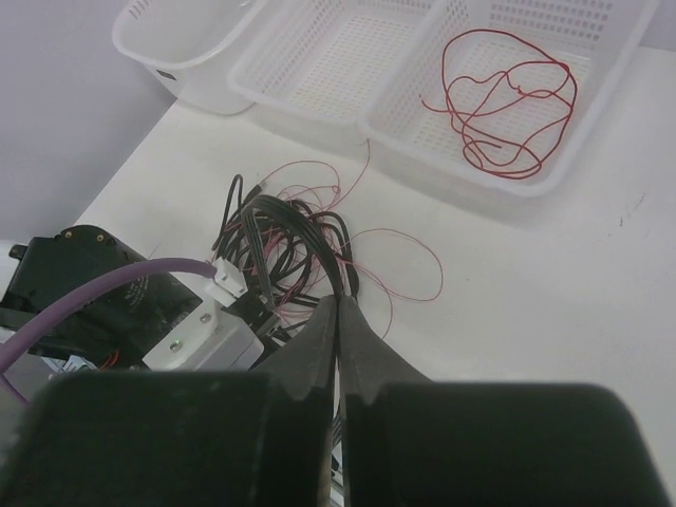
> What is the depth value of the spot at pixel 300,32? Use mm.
Approximately 725 millimeters
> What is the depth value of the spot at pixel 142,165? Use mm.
Approximately 784 millimeters
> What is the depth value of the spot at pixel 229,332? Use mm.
Approximately 213 millimeters
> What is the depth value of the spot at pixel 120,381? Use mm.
Approximately 33 millimeters
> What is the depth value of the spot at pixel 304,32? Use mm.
Approximately 733 millimeters
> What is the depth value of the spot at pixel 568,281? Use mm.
Approximately 495 millimeters
